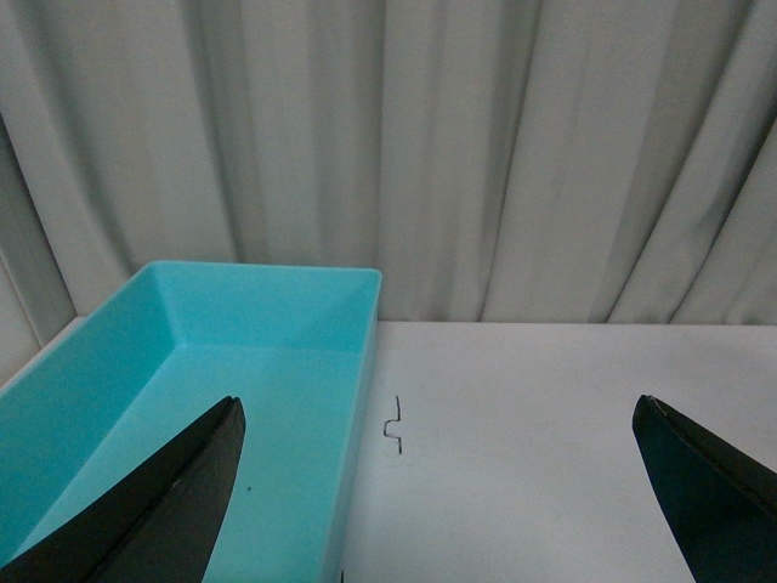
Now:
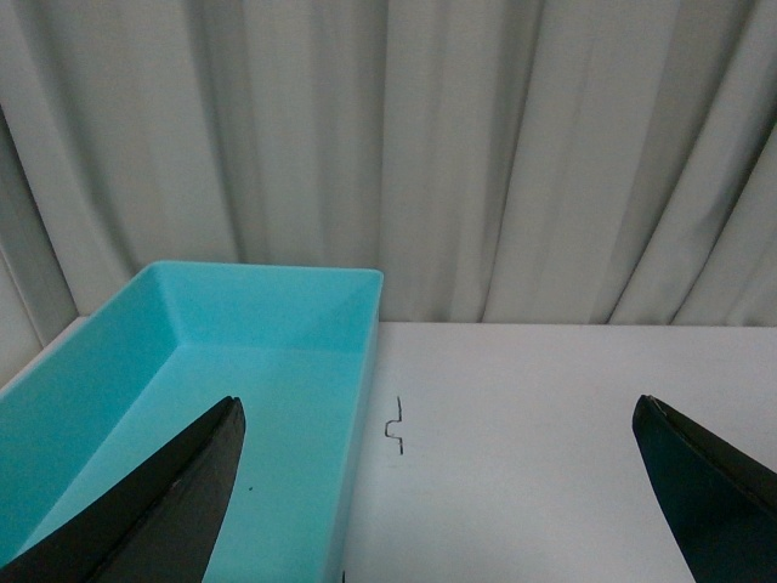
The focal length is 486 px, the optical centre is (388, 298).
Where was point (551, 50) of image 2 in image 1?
[549, 48]
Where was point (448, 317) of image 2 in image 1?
[447, 316]
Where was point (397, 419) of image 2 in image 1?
[396, 419]
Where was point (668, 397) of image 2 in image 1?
[668, 397]
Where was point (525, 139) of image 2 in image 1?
[523, 137]
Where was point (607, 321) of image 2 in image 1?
[606, 320]
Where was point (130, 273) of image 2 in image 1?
[128, 274]
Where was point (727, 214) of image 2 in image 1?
[726, 212]
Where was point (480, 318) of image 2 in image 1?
[479, 317]
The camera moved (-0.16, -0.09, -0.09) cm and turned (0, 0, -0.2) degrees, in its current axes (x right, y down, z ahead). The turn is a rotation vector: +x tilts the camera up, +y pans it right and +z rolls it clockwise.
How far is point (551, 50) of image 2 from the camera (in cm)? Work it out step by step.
Match in image 1: (549, 48)
Lens distortion: small
With the camera's turn undone = (549, 48) rotated by (0, 0, 0.2) degrees = (550, 49)
Shift in x = 550 - 551 = -1 px, too small to triangulate
Estimated depth: about 40.7 cm
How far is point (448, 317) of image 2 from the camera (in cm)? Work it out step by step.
Match in image 1: (447, 316)
Lens distortion: small
With the camera's turn undone = (447, 316) rotated by (0, 0, 0.2) degrees = (447, 316)
Shift in x = 447 - 448 = -1 px, too small to triangulate
Estimated depth: about 58.9 cm
